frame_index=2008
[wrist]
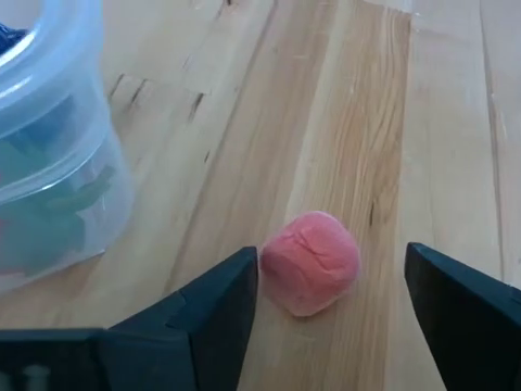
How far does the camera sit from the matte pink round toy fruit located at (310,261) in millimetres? ~108 millimeters
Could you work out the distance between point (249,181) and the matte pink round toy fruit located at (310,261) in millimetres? ~47 millimeters
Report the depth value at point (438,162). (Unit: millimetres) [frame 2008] ~150 millimeters
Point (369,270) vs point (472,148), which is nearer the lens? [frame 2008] Point (369,270)
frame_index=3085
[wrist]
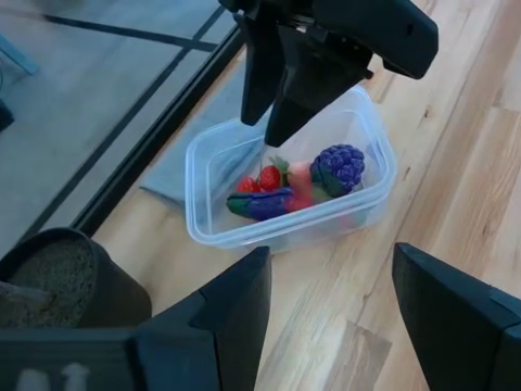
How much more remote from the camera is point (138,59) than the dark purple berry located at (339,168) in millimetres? ~2188 millimeters
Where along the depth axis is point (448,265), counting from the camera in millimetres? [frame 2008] ~82 millimeters
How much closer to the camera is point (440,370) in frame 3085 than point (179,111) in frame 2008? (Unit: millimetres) 85 millimeters
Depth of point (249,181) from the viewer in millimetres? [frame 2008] ~142 millimeters
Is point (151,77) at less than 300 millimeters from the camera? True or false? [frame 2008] True
